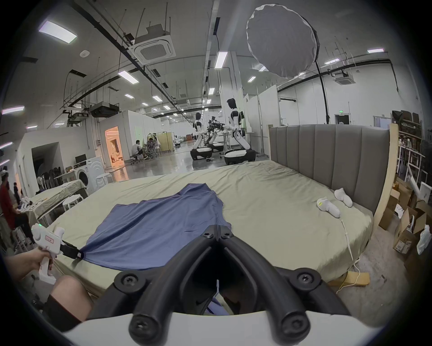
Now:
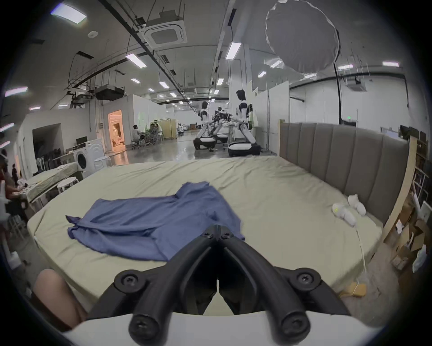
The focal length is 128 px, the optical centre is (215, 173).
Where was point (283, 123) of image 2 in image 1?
[271, 128]
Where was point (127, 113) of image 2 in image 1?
[123, 129]
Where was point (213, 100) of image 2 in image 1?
[207, 109]
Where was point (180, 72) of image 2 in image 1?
[172, 85]
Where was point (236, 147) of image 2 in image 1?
[232, 155]
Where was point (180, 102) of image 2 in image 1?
[174, 114]
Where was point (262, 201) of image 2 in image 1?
[251, 202]
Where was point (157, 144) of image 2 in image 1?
[155, 157]
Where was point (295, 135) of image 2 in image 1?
[282, 138]
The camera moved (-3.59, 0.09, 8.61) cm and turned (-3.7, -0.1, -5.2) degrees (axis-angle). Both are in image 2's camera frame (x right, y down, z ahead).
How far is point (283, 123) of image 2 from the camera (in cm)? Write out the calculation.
Match in image 1: (271, 128)
Lens distortion: too large to triangulate
Depth by eye ~ 104.1 cm
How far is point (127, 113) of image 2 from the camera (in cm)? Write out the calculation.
Match in image 1: (123, 129)
Lens distortion: too large to triangulate
Depth by eye ~ 576.8 cm
